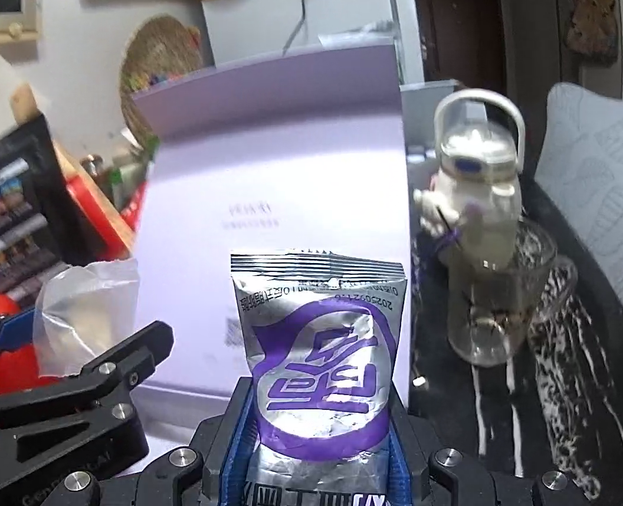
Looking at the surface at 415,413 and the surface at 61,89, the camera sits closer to the surface at 415,413.
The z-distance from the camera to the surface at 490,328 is 9.9 inches.
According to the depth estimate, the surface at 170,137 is 12.4 inches from the camera.
